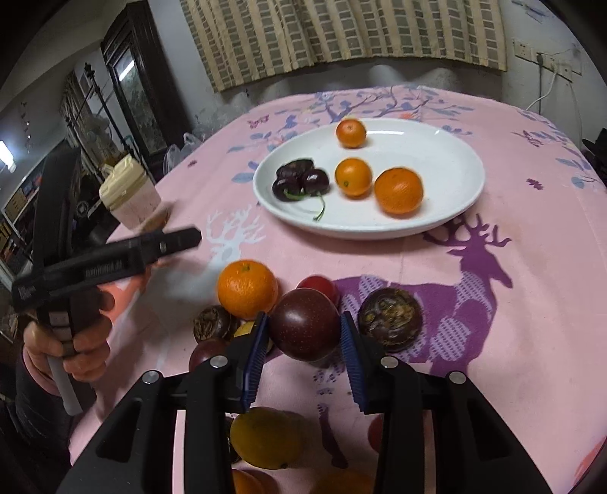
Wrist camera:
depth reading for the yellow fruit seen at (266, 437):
0.090 meters.
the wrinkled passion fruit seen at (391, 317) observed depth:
0.128 meters.
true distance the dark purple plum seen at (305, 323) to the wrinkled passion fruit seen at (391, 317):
0.054 meters.
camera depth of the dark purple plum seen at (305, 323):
0.110 meters.
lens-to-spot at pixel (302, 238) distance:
0.212 meters.
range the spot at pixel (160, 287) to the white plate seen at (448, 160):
0.369 meters.
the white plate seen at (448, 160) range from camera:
0.226 meters.
